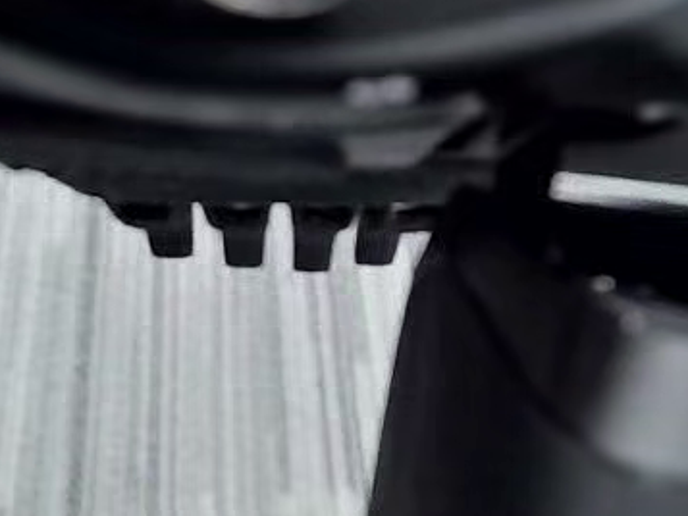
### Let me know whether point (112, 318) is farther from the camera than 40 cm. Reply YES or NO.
YES

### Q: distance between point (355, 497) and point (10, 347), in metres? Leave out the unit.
0.371

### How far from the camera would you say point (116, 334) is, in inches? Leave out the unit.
21.5

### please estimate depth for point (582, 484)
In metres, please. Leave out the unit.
0.067

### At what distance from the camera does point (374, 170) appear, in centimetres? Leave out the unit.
5.5

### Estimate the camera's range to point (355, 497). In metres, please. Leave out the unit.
0.593

